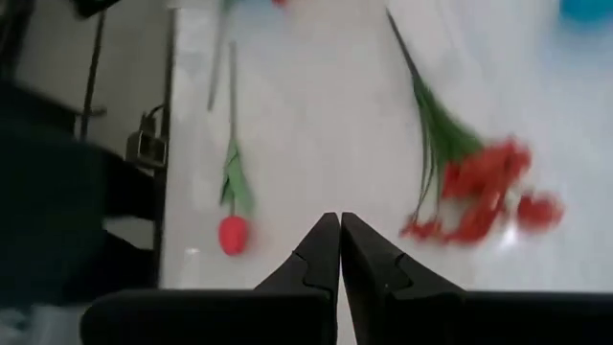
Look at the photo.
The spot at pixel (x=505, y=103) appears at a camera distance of 12 in.
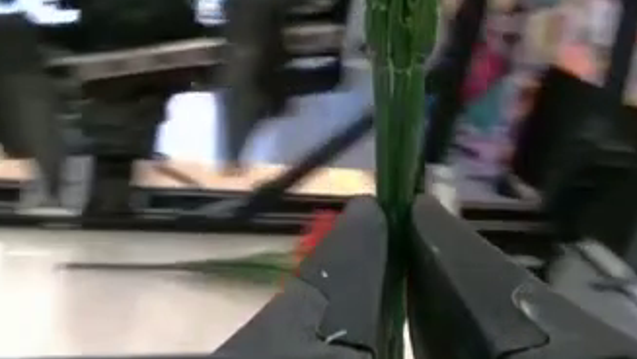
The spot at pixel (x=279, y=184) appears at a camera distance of 29 in.
